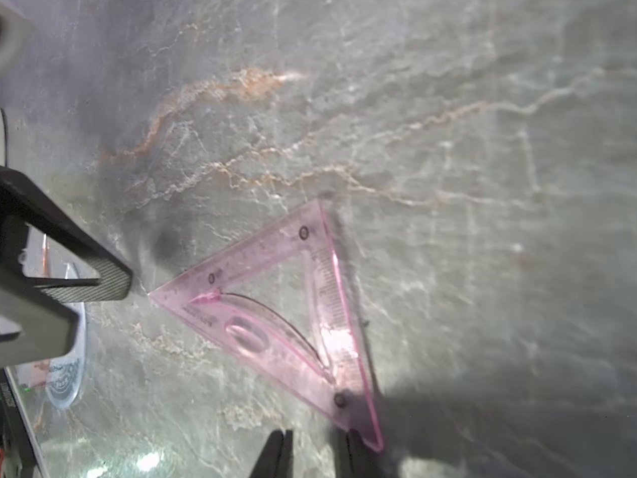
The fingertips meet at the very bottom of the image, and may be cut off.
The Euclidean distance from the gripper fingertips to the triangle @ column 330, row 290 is 4.3 cm.
